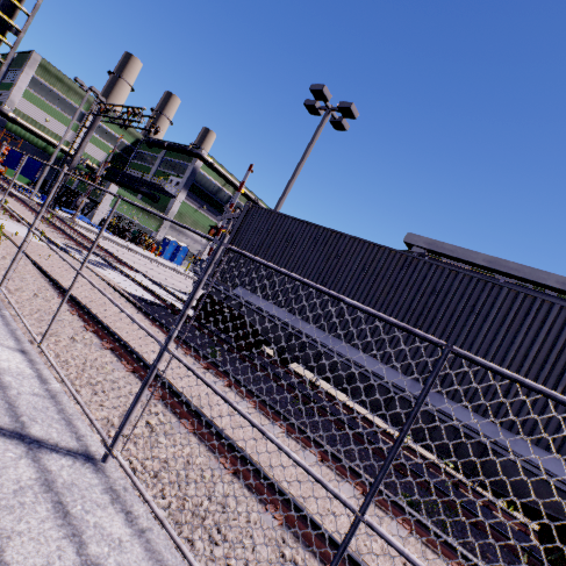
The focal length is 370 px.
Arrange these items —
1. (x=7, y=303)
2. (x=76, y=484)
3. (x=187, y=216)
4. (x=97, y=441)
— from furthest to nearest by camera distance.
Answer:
(x=187, y=216) > (x=7, y=303) > (x=97, y=441) > (x=76, y=484)

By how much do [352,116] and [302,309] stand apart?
376 inches

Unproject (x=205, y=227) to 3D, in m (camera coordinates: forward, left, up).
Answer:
(54.17, 11.15, 7.91)

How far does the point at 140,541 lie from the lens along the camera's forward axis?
2577 millimetres

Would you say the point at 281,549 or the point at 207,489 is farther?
the point at 207,489

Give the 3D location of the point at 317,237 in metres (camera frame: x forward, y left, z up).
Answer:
(9.67, -0.91, 1.15)

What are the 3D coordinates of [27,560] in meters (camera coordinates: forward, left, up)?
(2.05, 1.46, -1.59)

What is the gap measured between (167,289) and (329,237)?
8.84 meters

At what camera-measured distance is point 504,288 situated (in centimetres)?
688

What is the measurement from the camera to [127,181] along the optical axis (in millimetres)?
53056

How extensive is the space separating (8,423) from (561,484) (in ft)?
23.3

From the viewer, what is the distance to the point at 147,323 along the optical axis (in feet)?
27.0

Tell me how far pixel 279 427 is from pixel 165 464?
105 inches

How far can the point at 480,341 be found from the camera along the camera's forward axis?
680 cm

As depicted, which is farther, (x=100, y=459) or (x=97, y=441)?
(x=97, y=441)

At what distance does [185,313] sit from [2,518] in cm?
179

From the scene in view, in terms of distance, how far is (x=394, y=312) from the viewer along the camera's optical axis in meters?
7.88

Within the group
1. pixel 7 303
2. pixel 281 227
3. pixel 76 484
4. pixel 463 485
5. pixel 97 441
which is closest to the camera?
pixel 76 484

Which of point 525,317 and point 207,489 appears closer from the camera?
point 207,489

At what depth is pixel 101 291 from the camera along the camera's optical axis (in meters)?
4.11

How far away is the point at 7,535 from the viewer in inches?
84.5

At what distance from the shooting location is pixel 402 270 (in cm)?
810

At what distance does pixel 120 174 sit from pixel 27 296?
54.3 m
